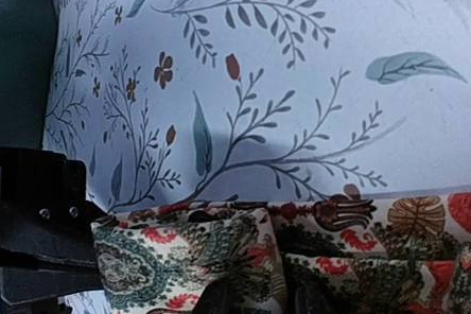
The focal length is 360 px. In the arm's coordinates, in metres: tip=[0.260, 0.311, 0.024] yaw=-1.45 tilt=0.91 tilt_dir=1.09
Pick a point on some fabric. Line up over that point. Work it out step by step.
Fabric: at (457, 279)
Spot straight below the gripper: (262, 297)
Offset right in the image ~ 0.051 m
Offset up in the image ~ 0.016 m
Image right, in the arm's axes = (cos(yaw), sin(yaw)) = (cos(-1.45), sin(-1.45)) = (0.121, -0.993)
Image up, in the arm's axes = (-sin(yaw), cos(yaw)) = (0.993, 0.121)
Move = offset right * image right + offset up * image up = 0.051 * (0.121, -0.993) + 0.016 * (0.993, 0.121) = (0.022, -0.049) m
New position = tip + move = (0.260, 0.311) + (0.022, -0.049) = (0.282, 0.262) m
Distance to move = sqrt(0.022**2 + (-0.049)**2) = 0.054 m
Already lined up (within 0.02 m)? 0.054 >= 0.02, so no
